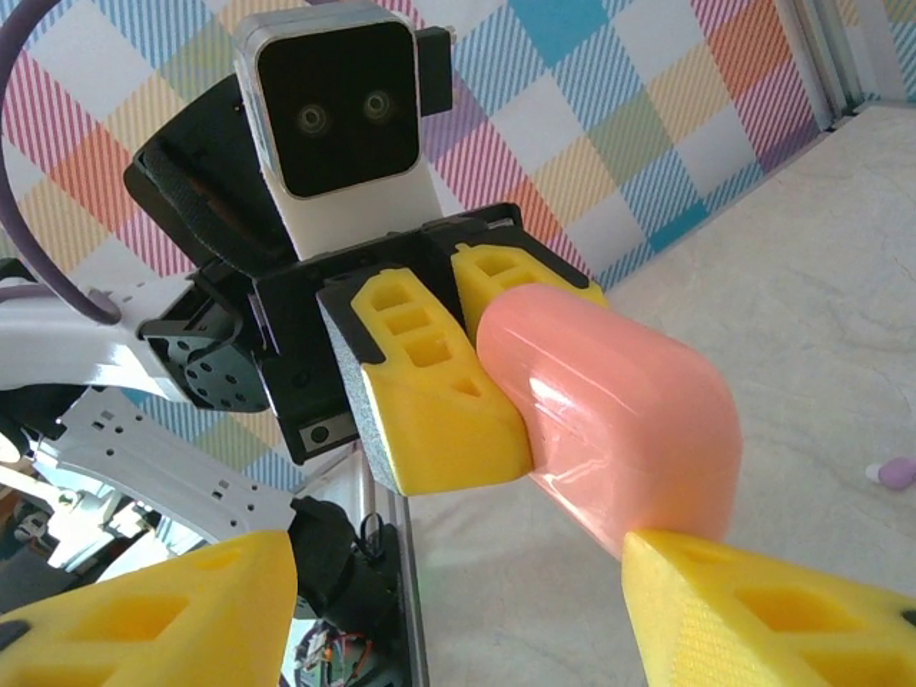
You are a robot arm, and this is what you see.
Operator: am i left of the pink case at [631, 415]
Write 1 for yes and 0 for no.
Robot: 1
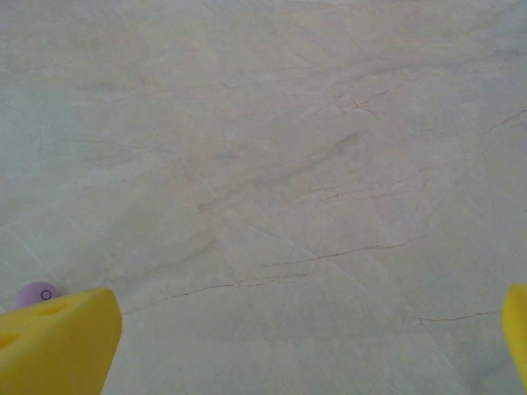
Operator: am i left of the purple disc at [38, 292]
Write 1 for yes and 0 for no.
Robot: 0
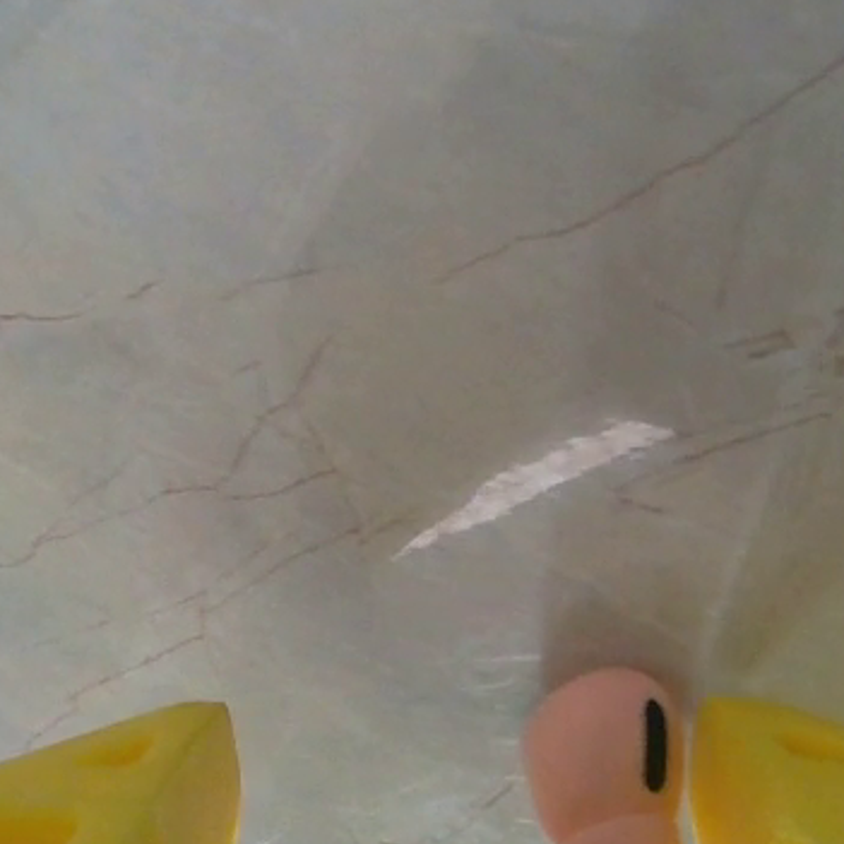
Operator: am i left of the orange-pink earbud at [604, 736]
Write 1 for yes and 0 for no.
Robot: 1
